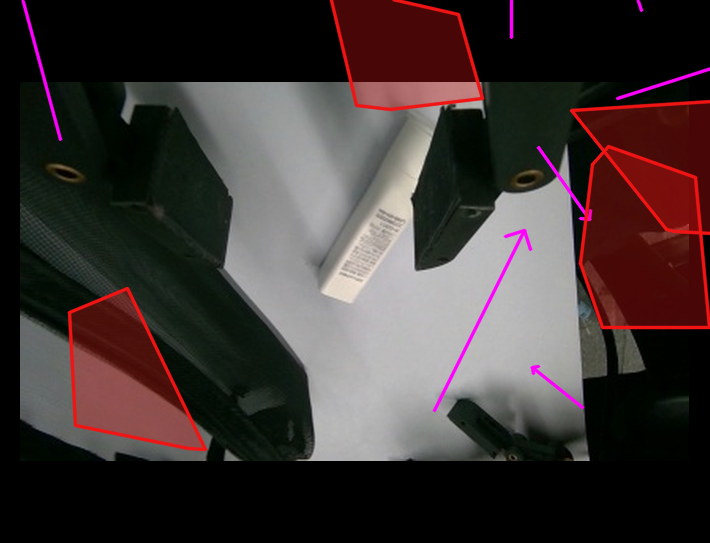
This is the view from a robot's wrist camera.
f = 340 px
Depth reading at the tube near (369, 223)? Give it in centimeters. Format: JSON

{"value_cm": 14.5}

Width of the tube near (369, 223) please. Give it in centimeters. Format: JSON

{"value_cm": 2.2}

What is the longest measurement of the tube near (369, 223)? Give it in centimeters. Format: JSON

{"value_cm": 8.7}

